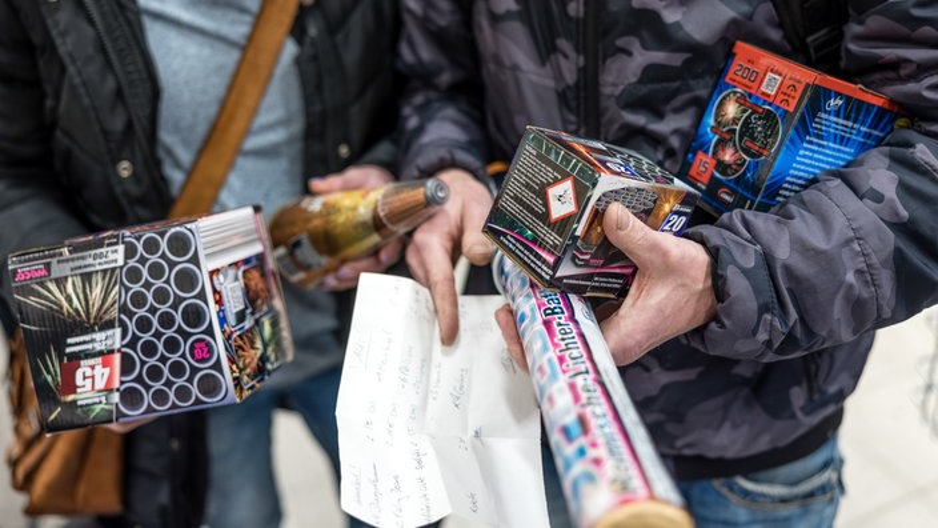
Q1. the depth at the firework box near [149, 319]?
A1. The camera is 83.2 cm from the firework box near [149, 319].

Q2. Looking at this photo, what's the depth of the surface at [116, 192]?
A2. Roughly 104.8 cm.

Q3. How far does the firework box near [149, 319] sit from the surface at [116, 192]?
A3. It comes to 26.5 cm.

Q4. Okay, how far behind the surface at [592, 51] does the surface at [313, 119] sit?
A4. 22.1 cm farther.

Q5. Camera-to-surface at [766, 224] range?
A5. Depth: 76.8 cm.

